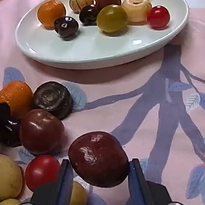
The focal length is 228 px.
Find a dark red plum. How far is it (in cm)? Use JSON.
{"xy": [98, 159], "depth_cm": 11.0}
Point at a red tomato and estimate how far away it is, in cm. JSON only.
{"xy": [158, 17], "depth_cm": 28.4}
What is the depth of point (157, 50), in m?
0.27
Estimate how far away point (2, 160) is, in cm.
17.5
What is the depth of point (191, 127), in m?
0.19
